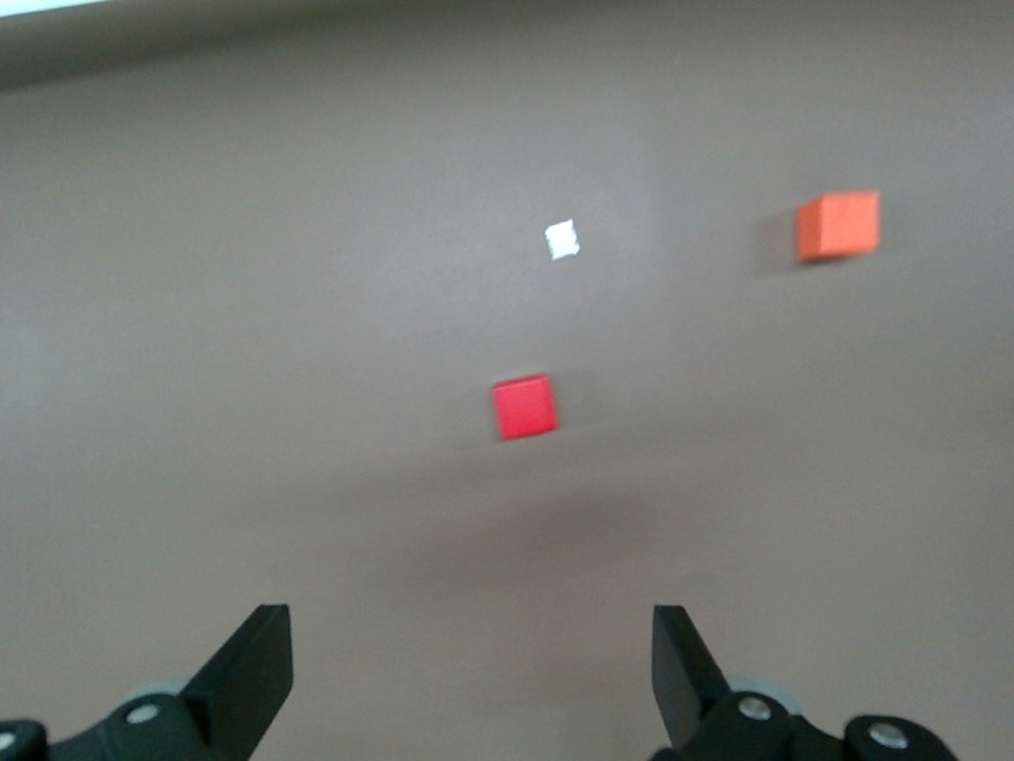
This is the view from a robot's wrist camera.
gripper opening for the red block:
53 mm
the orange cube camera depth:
534 mm
